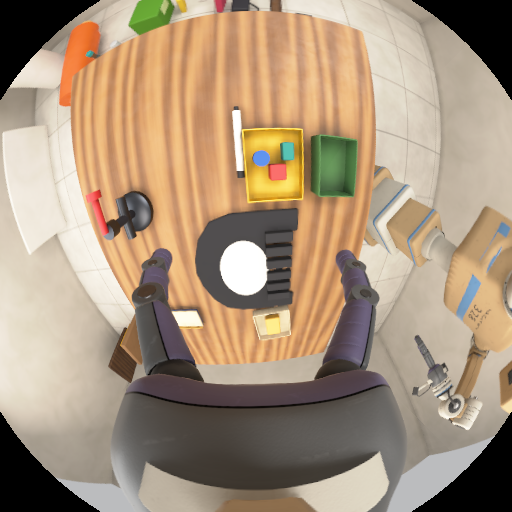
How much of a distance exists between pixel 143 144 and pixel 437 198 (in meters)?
2.343

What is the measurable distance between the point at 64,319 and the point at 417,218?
2.878 m

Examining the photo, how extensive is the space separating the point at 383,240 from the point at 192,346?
96.9 centimetres

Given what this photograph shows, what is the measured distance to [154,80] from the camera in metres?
0.210

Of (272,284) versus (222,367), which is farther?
(222,367)

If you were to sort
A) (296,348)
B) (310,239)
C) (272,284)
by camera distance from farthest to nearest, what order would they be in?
1. (296,348)
2. (272,284)
3. (310,239)

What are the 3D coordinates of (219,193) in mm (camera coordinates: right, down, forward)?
(-80, -137, 374)

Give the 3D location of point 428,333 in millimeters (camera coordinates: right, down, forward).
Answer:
(2046, 919, 1292)

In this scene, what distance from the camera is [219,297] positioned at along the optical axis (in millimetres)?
522

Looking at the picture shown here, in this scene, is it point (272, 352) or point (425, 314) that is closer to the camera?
point (272, 352)

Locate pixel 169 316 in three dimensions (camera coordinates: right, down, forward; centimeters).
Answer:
(-3.9, 2.7, 7.2)

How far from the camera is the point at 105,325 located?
174.9cm

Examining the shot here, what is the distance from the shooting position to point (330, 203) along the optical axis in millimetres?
402

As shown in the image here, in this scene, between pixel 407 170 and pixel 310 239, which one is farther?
pixel 407 170

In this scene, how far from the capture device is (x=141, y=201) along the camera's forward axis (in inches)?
13.52

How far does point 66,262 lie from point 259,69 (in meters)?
2.423

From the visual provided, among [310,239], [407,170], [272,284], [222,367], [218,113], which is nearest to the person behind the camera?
[218,113]

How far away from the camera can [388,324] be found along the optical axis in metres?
2.113

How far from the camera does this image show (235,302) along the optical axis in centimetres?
53.7

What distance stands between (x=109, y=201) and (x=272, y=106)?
451 millimetres

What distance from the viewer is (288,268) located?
47.9 cm

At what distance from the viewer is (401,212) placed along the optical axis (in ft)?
1.791

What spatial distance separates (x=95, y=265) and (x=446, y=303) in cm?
249.1
